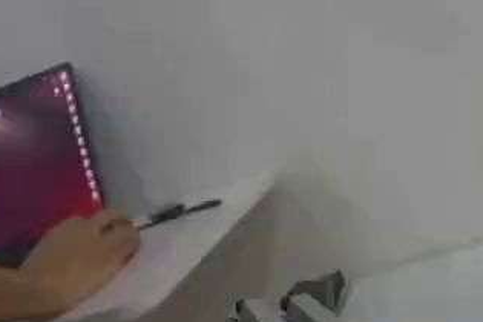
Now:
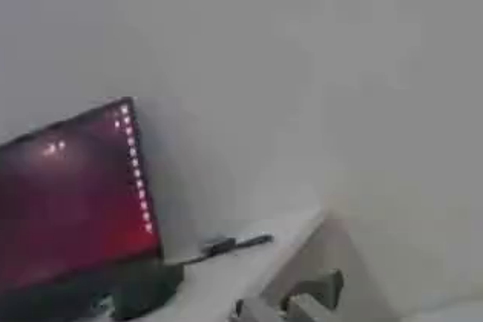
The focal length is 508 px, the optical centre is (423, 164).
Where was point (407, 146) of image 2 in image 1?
[355, 110]
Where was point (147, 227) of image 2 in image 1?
[94, 195]
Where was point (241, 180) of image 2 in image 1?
[190, 146]
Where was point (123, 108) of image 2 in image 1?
[62, 74]
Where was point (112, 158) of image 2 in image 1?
[53, 126]
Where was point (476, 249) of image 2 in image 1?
[425, 210]
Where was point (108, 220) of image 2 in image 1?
[51, 189]
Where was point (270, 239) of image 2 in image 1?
[219, 204]
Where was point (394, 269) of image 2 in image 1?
[346, 231]
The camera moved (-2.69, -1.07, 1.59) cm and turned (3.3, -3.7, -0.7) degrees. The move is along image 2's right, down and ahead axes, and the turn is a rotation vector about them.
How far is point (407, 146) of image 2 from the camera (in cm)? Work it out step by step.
Same point in image 1: (355, 110)
Lens distortion: small
Corrected for the turn = (355, 110) rotated by (-3.3, 3.7, 0.7) degrees = (389, 139)
Shift in x = 389 - 407 = -18 px
Pixels from centre = 389 - 423 = -34 px
Depth = (focal length × move right - pixels from centre × move ahead) / shift = (508 × (-2.69) - (-34) × 1.59) / (-18) = (-1366.52 - (-54.06)) / (-18) = -1312.46 / (-18) = 72.9 cm
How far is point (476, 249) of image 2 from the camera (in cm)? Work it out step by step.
Same point in image 1: (425, 210)
Lens distortion: small
Corrected for the turn = (425, 210) rotated by (-3.3, 3.7, 0.7) degrees = (457, 240)
Shift in x = 457 - 476 = -19 px
Pixels from centre = 457 - 423 = 34 px
Depth = (focal length × move right - pixels from centre × move ahead) / shift = (508 × (-2.69) - 34 × 1.59) / (-19) = (-1366.52 - 54.06) / (-19) = -1420.58 / (-19) = 74.8 cm
